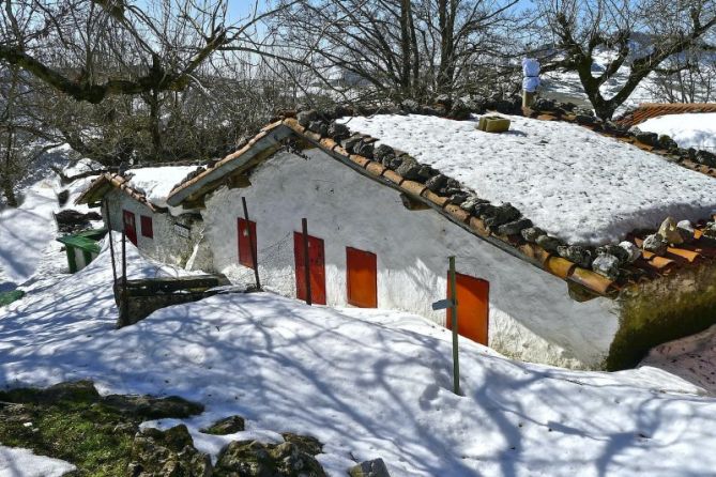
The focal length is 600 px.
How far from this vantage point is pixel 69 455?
3373 millimetres

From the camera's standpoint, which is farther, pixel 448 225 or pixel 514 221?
pixel 448 225

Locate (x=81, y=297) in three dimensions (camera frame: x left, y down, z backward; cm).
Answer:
(460, 99, -1002)

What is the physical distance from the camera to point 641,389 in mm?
4602

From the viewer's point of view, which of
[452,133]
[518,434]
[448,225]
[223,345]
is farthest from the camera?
[452,133]

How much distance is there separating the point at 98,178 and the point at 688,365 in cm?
1342

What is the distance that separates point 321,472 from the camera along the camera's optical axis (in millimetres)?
3344

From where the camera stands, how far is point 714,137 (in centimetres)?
1404

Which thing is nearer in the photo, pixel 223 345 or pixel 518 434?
pixel 518 434

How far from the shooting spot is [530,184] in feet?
20.9

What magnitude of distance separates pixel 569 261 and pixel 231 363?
9.74 ft

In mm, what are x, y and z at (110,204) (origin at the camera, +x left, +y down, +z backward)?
(6404, -873, -15586)

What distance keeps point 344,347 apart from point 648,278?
2.63 m

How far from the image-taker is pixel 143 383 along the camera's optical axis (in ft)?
15.2

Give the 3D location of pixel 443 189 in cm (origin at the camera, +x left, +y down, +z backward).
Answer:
(-88, -50, -620)

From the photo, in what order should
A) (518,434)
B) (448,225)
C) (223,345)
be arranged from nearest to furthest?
(518,434), (223,345), (448,225)

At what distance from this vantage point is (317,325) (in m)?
5.39

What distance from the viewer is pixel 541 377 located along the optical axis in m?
4.80

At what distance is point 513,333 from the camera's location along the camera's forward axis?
6.14 metres

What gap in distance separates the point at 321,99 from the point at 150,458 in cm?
509

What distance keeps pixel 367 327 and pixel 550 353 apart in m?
1.87

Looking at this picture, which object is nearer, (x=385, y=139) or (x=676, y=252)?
(x=676, y=252)

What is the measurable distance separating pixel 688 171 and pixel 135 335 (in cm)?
684
